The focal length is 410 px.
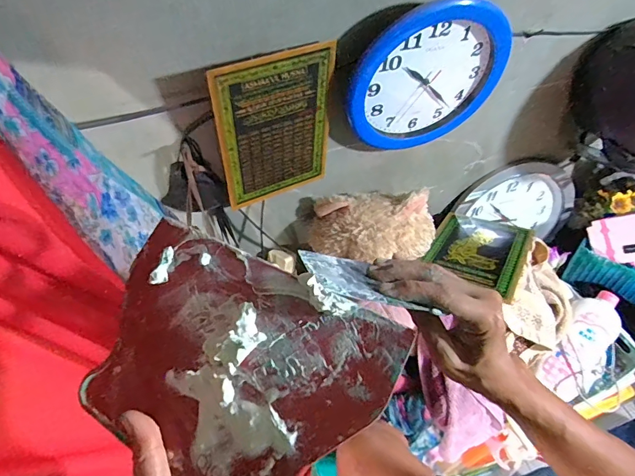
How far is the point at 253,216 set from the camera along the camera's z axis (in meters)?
0.863

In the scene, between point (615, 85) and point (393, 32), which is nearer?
point (393, 32)

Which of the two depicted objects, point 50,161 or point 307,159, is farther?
point 307,159

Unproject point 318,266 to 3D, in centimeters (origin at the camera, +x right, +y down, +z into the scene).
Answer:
(0.0, 2.1, 31.1)

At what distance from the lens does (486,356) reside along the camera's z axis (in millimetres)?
310

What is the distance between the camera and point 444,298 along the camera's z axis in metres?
0.289

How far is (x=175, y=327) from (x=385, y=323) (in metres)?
0.145

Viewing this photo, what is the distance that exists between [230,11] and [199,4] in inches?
1.59

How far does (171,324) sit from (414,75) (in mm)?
570

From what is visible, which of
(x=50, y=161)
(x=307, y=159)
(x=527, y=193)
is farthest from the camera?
(x=527, y=193)

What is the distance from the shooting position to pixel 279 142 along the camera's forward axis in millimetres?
694

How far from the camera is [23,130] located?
41.8cm

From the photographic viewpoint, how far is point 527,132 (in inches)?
36.35

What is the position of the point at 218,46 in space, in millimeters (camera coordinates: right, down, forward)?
(-141, -274, 568)

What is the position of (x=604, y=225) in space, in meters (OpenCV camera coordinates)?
(0.707, -0.033, 1.006)

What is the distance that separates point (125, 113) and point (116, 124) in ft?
0.084

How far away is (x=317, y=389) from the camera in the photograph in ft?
0.805

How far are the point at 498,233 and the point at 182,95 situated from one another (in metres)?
0.783

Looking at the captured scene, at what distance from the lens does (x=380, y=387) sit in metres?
0.235

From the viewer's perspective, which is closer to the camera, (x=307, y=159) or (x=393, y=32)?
(x=393, y=32)

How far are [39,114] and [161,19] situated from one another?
204 millimetres

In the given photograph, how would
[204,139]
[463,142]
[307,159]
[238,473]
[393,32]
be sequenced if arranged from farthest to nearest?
[463,142] > [307,159] > [204,139] > [393,32] > [238,473]

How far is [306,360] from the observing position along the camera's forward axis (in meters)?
0.253
